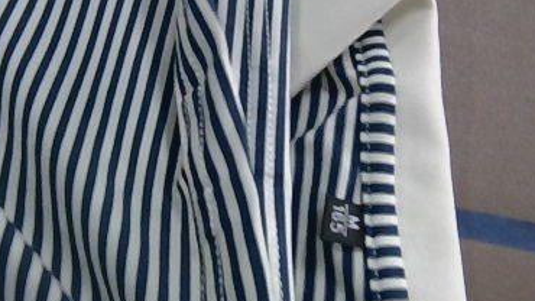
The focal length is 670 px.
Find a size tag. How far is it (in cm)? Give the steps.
Position in the image: (343, 217)
Edge pixels: (322, 218), (362, 226)
Apparent span = √((362 - 322)² + (226 - 218)²) = 41 px
Physical span ≈ 1.3 cm
Depth = focal length · physical span / apparent span = 670 · 1.3 / 41 = 21.2 cm
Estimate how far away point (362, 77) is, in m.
0.220
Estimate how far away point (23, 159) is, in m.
0.207
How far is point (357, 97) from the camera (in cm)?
21.8
